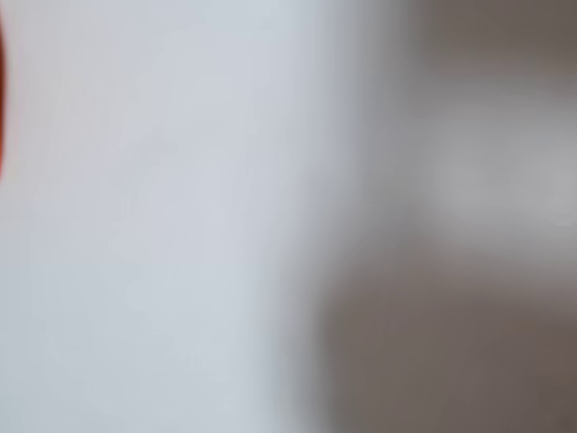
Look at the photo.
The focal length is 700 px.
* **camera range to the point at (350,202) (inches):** 4.4
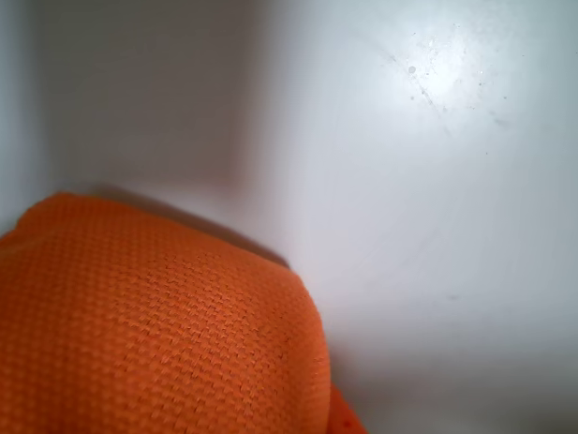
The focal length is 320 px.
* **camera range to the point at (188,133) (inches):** 2.8
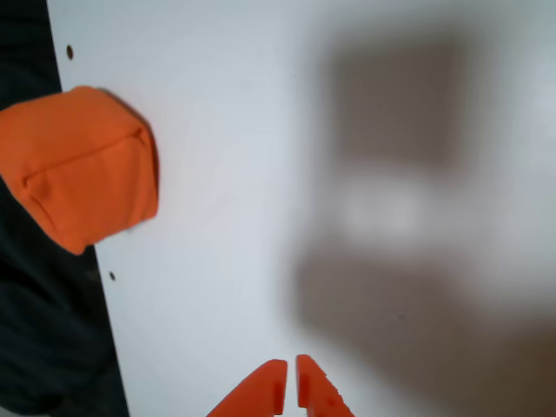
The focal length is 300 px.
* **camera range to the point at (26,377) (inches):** 17.2
